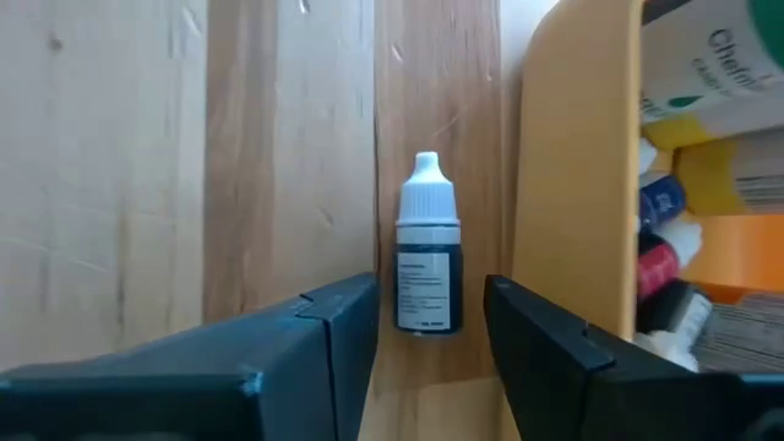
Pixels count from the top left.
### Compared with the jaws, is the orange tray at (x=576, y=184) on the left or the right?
right

